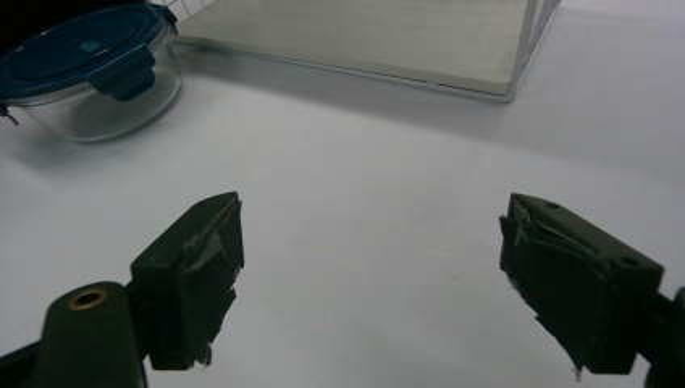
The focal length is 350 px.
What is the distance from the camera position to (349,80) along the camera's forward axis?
0.304m

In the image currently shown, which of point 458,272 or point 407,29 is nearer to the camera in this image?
point 458,272

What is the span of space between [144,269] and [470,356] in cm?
14.0

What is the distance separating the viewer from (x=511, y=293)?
0.167 meters

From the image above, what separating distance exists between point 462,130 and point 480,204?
0.064 metres

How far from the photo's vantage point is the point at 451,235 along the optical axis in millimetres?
192

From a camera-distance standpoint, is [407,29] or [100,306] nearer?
[100,306]

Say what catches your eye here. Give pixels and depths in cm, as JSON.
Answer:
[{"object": "container", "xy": [89, 73], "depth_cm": 25.1}]

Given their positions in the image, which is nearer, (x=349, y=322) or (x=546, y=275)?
(x=546, y=275)

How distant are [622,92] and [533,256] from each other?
0.233 m

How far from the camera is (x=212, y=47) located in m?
0.383

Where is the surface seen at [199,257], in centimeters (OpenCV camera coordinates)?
(-2.9, 1.3, 7.2)

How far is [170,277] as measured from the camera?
0.064 meters

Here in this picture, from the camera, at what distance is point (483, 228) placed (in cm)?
19.1

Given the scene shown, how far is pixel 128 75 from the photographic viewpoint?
266mm

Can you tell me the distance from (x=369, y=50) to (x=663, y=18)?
0.783 ft

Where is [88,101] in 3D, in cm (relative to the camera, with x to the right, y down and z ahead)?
(-25.4, -9.3, 34.8)

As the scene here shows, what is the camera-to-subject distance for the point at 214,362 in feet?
0.555
